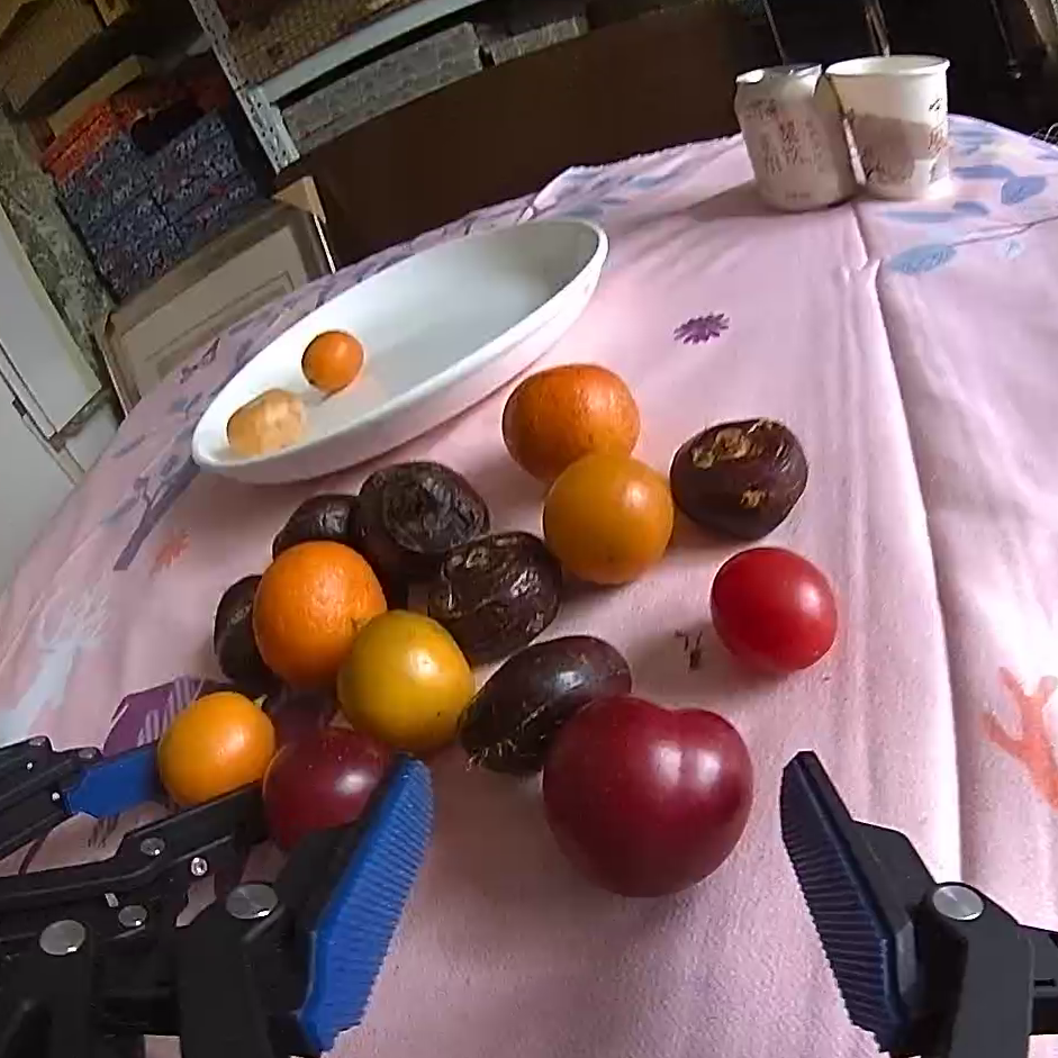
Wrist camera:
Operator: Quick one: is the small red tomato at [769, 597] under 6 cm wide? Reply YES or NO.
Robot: YES
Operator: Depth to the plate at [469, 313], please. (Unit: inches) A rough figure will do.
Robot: 16 in from the camera.
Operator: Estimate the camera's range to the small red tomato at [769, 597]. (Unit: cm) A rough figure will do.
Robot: The camera is 15 cm from the small red tomato at [769, 597].
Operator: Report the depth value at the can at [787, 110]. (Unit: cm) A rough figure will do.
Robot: It's 32 cm away.
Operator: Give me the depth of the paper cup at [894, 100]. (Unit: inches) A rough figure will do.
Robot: Looks like 11 in.
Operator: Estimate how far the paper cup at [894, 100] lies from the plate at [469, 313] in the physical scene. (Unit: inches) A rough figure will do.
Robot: ~11 in
